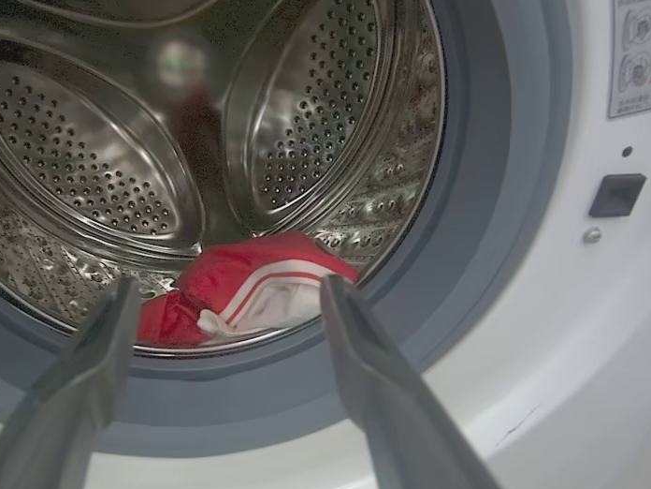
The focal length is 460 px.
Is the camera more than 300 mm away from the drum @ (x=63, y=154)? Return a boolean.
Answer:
true
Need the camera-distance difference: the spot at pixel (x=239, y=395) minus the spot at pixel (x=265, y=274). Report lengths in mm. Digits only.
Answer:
-51
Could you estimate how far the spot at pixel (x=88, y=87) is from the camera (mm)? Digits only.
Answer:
484
